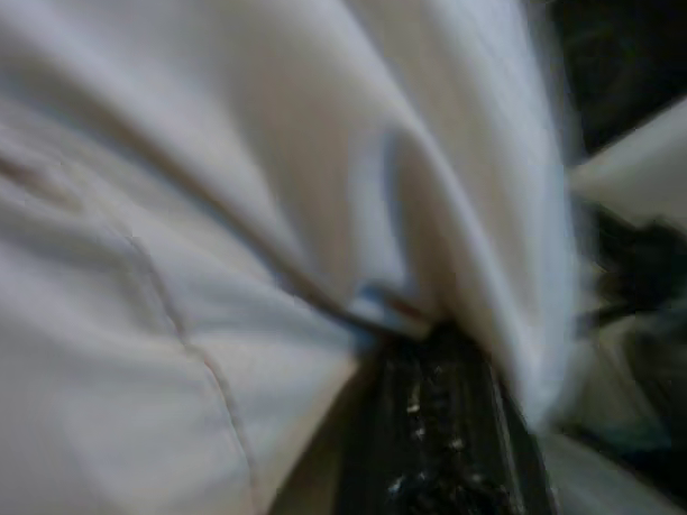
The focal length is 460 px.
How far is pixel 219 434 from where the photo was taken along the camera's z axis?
0.068 meters

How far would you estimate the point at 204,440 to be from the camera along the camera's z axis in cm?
6.7

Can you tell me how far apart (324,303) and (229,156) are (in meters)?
0.029

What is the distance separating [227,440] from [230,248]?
0.029 meters

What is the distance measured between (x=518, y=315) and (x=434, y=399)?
22 mm

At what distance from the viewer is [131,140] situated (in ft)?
0.202

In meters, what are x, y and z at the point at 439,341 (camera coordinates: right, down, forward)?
(0.017, 0.015, 0.082)

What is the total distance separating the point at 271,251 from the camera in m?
0.070

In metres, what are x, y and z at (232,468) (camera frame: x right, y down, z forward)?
(-0.017, 0.033, 0.071)

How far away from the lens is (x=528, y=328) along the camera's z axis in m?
0.079

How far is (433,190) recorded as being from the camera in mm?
68

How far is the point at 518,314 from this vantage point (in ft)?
0.257

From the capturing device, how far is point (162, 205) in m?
0.064

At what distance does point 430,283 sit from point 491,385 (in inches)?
0.76

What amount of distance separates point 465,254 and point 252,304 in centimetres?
3.4

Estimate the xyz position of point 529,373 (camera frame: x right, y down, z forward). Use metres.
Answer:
(0.031, 0.020, 0.077)

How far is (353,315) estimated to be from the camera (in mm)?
78
